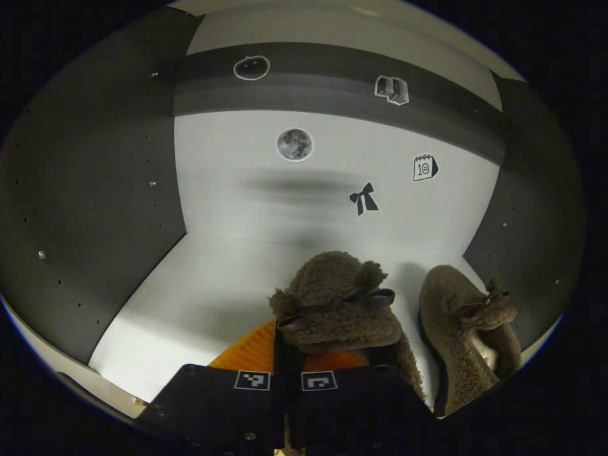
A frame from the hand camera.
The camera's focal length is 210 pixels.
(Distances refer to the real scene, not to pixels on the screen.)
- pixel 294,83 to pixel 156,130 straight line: 0.173 m
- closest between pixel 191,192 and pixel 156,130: Pixel 156,130
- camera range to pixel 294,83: 0.160 m
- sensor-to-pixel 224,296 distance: 0.198 m
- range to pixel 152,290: 0.179 m
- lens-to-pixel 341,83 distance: 0.158 m
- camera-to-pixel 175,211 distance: 0.254 m
